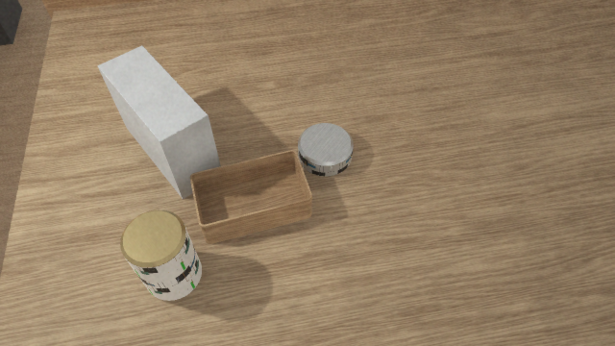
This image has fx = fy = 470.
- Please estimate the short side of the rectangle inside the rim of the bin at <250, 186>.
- 8.5 cm
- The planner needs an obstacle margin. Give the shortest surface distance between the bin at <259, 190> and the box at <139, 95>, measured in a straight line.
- 0.5 cm
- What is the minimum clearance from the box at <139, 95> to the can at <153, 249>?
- 8.2 cm
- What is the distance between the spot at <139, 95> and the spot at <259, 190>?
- 21.4 cm
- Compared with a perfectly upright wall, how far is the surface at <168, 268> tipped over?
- 0°
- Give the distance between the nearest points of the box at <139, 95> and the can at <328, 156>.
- 11.9 cm
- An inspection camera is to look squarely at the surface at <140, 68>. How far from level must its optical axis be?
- 90°
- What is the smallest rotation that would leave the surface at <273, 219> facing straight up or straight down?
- 90°
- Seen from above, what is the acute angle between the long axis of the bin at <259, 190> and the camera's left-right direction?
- 17°
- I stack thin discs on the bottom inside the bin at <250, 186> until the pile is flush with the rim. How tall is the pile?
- 4.8 cm
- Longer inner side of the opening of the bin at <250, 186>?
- 15.0 cm
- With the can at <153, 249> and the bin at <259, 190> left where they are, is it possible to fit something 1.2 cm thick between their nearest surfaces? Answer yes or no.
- yes
